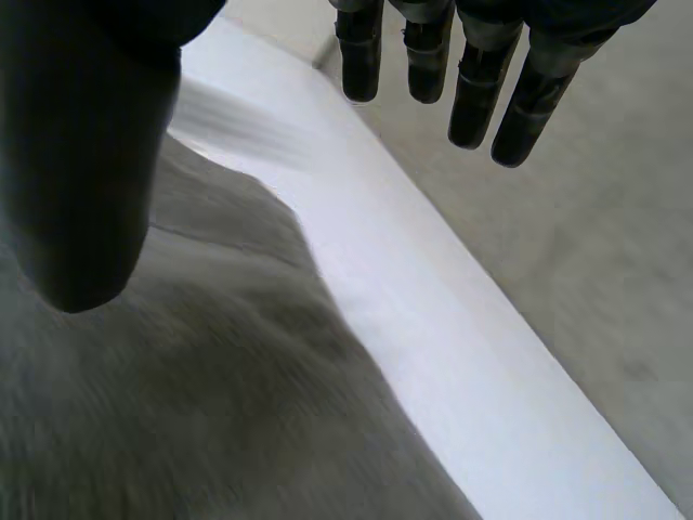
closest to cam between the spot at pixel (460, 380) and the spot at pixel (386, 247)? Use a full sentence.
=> In the comparison between the spot at pixel (460, 380) and the spot at pixel (386, 247), the closer to the camera is the spot at pixel (460, 380).
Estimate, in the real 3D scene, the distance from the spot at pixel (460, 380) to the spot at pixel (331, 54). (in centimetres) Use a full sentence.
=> The distance of the spot at pixel (460, 380) from the spot at pixel (331, 54) is about 72.5 cm.
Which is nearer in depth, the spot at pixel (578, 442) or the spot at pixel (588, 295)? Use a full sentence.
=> Comparing the spot at pixel (578, 442) with the spot at pixel (588, 295), the nearer to the camera is the spot at pixel (578, 442).
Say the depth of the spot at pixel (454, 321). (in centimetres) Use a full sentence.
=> The spot at pixel (454, 321) lies at roughly 49.0 cm from the camera.
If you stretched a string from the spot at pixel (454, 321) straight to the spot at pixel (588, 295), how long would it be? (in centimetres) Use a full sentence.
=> Going straight from the spot at pixel (454, 321) to the spot at pixel (588, 295) covers 21.8 cm.
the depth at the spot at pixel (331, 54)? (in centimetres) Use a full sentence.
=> Relative to the camera, the spot at pixel (331, 54) sits at a depth of 88.4 cm.
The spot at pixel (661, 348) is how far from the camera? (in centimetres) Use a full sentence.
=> The image puts the spot at pixel (661, 348) at a depth of 51.8 cm.
